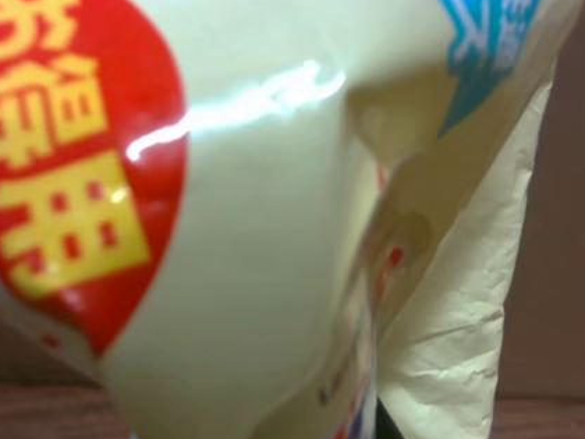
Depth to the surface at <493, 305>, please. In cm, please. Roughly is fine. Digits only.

10

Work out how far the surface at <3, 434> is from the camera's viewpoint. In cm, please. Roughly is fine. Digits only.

26

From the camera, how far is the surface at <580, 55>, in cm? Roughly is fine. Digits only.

16

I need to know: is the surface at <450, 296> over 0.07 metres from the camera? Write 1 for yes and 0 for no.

1

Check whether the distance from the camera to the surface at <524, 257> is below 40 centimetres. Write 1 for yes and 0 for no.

1

